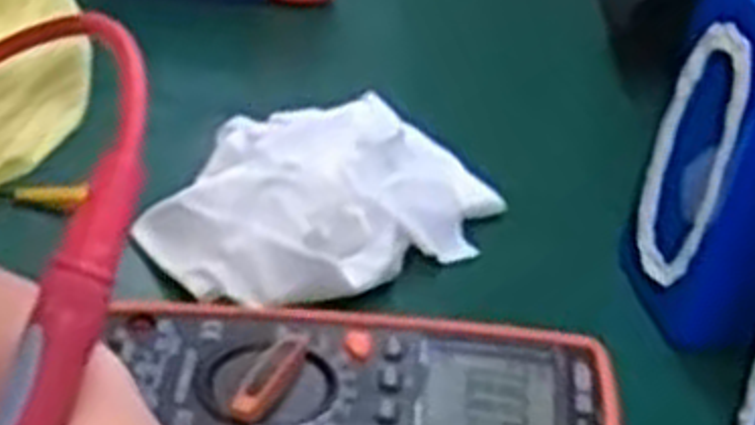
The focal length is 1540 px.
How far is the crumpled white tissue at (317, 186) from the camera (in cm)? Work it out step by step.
Endpoints: (141, 248), (492, 185)
True size ~ 15.2 cm
Size in the image = sqrt((492 - 141)**2 + (248 - 185)**2) = 357 px
Distance from the camera = focal length * true size / size in the image = 1540 * 15.2 / 357 = 65.6 cm
